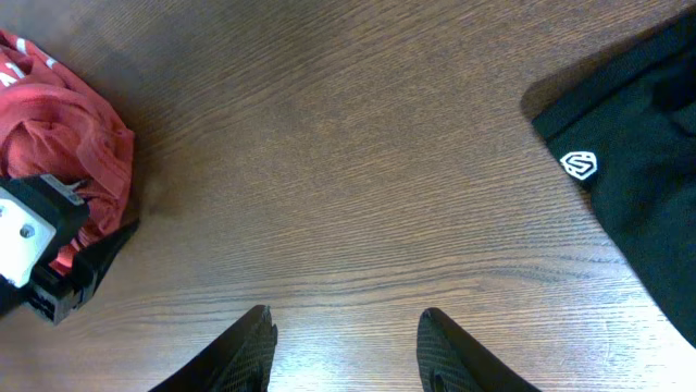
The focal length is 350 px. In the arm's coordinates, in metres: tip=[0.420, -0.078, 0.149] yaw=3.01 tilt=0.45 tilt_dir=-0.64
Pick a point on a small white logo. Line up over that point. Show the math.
Small white logo: pixel (579, 162)
Spot straight below the gripper: (437, 201)
Offset right in the picture ~ 0.076 m
Offset up in the picture ~ 0.031 m
Picture right, in the arm's axes = (cos(yaw), sin(yaw)) = (cos(3.01), sin(3.01)) = (-0.991, 0.131)
Picture up, in the arm's axes = (-sin(yaw), cos(yaw)) = (-0.131, -0.991)
Move = offset right * picture right + offset up * picture up = 0.076 * (-0.991, 0.131) + 0.031 * (-0.131, -0.991) = (-0.079, -0.021) m
New position = tip + move = (0.420, -0.078) + (-0.079, -0.021) = (0.341, -0.099) m
Length of the move = sqrt((-0.079)**2 + (-0.021)**2) = 0.082 m
Lined up before moving (within 0.02 m)? 0.082 >= 0.02, so no
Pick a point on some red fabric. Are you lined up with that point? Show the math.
Red fabric: pixel (66, 137)
Spot straight below the gripper: (437, 201)
Offset right in the picture ~ -0.309 m
Offset up in the picture ~ 0.037 m
Picture right, in the arm's axes = (cos(yaw), sin(yaw)) = (cos(3.01), sin(3.01)) = (-0.991, 0.131)
Picture up, in the arm's axes = (-sin(yaw), cos(yaw)) = (-0.131, -0.991)
Move = offset right * picture right + offset up * picture up = -0.309 * (-0.991, 0.131) + 0.037 * (-0.131, -0.991) = (0.301, -0.077) m
New position = tip + move = (0.420, -0.078) + (0.301, -0.077) = (0.721, -0.155) m
Length of the move = sqrt(0.301**2 + (-0.077)**2) = 0.311 m
Lined up (within 0.02 m)? 0.311 >= 0.02, so no
